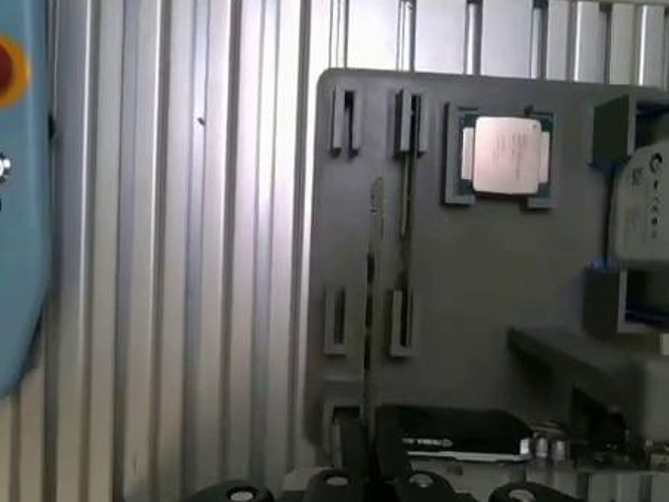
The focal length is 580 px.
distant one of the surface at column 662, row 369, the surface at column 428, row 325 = the surface at column 428, row 325
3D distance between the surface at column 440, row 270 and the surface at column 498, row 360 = 63 millimetres
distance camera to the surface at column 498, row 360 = 342 millimetres
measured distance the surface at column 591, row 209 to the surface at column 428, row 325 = 117 millimetres
